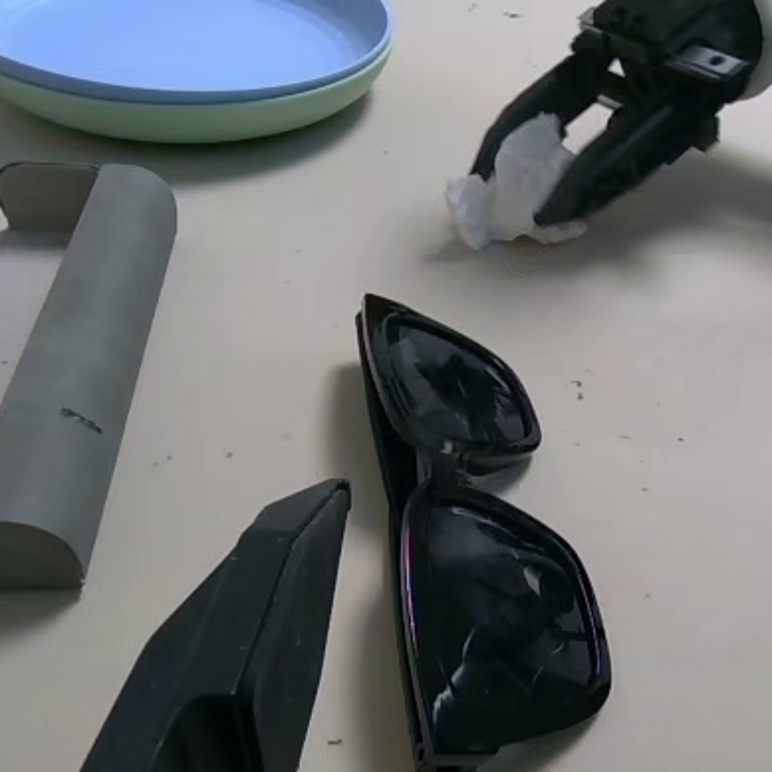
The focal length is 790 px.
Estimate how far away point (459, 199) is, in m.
0.308
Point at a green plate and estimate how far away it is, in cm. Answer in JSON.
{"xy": [264, 118], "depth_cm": 32.0}
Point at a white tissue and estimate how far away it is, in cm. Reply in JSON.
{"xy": [493, 209], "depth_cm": 30.8}
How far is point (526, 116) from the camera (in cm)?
31.4
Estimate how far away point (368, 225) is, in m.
0.312
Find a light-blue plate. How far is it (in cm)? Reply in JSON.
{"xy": [128, 50], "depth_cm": 36.6}
